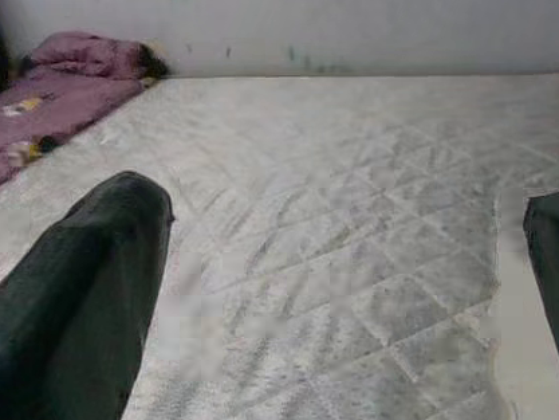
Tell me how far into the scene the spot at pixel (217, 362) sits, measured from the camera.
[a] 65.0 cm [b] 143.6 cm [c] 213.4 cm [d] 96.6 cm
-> [a]
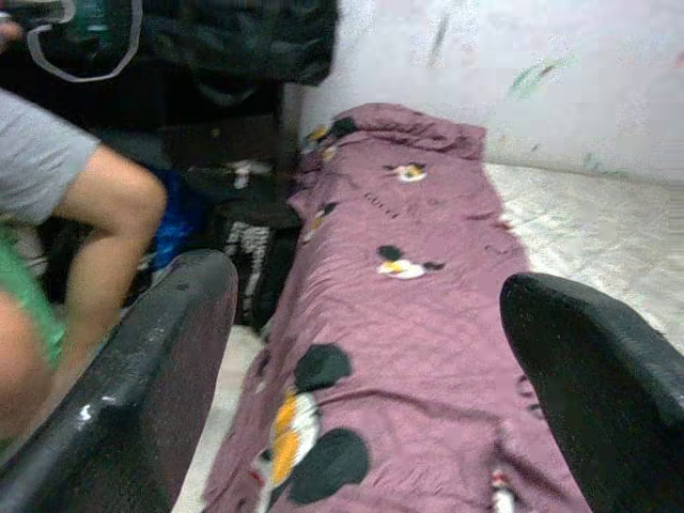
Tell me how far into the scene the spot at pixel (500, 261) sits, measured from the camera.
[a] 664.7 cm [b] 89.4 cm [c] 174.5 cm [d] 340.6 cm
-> [b]
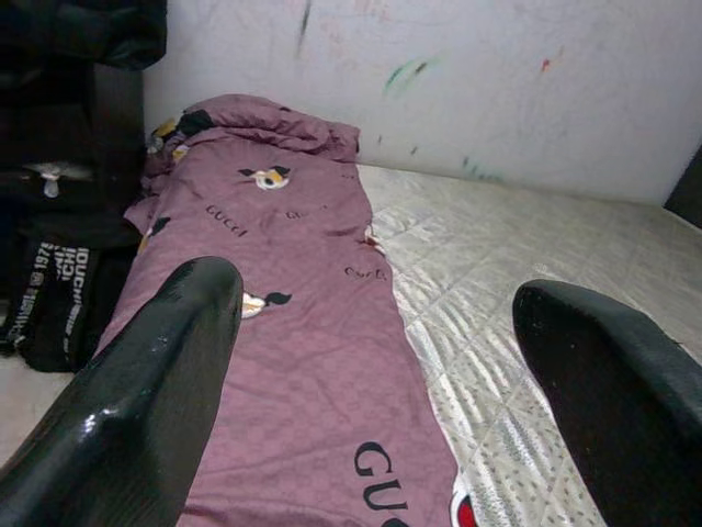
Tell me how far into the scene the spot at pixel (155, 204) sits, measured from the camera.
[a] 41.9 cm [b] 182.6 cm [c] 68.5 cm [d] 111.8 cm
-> [d]
